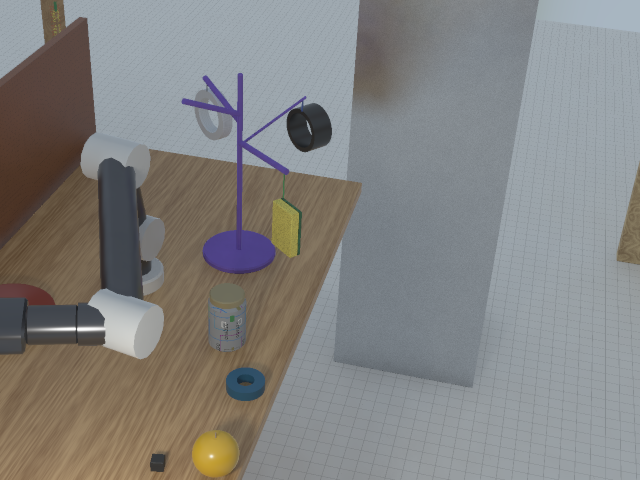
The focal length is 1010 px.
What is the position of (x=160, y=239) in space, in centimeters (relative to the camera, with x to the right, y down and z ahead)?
(-32.3, -0.1, 204.5)

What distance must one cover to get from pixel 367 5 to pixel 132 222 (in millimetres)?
1045

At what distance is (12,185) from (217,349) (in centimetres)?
65.7

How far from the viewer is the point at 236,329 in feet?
6.198

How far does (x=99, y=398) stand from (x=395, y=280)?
1298 millimetres

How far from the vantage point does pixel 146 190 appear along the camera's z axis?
2411 mm

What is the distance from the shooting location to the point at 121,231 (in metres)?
1.715

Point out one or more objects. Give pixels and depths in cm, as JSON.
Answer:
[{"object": "jar", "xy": [226, 317], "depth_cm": 186.7}]

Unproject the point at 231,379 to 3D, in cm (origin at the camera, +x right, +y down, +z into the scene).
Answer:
(-16.0, 25.2, 182.5)

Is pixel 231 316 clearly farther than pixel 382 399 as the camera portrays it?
No

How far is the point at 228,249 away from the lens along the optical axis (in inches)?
86.20

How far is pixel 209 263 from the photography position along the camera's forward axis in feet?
7.064

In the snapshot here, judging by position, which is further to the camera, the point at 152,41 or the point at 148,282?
the point at 152,41

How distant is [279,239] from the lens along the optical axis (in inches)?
78.68

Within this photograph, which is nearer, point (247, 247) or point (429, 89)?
point (247, 247)

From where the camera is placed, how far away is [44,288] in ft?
6.762

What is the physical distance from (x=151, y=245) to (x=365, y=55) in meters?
0.873

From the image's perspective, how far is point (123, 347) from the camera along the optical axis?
1571 millimetres
